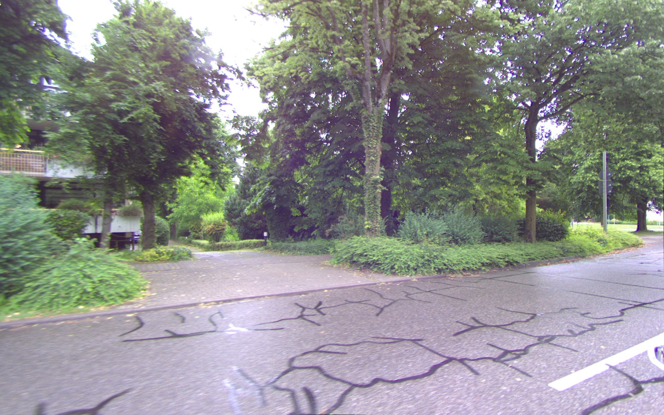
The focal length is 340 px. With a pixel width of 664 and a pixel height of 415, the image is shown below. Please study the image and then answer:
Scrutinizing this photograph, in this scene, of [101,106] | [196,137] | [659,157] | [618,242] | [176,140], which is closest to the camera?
[101,106]

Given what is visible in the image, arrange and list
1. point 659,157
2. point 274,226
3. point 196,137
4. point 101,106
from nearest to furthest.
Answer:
point 101,106 < point 196,137 < point 274,226 < point 659,157

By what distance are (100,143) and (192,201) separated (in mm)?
27755

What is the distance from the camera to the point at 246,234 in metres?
24.1

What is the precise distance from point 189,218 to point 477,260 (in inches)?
1317

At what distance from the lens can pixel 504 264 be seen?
10.7 m

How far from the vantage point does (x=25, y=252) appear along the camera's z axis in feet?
18.9

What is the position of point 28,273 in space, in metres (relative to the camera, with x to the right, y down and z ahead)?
(-5.27, 1.04, 5.86)

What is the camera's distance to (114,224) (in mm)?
18326

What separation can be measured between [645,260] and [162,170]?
1775 centimetres

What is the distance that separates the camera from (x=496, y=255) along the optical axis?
10.8 meters

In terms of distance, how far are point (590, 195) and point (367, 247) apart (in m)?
28.5

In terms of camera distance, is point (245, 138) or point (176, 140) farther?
point (245, 138)

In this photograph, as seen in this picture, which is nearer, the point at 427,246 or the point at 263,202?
the point at 427,246

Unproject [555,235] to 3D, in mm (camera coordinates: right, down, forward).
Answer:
(9868, 1103, 15223)

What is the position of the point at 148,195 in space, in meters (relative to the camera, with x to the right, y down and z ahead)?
(-7.01, -0.52, 12.82)

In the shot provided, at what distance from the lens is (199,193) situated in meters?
36.3

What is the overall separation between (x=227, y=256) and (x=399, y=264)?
5.90m

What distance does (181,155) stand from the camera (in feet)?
41.9

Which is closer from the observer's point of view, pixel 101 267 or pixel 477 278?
pixel 101 267

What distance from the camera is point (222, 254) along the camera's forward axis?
12505 mm

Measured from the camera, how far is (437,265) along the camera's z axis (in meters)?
9.36

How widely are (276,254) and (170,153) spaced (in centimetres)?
534
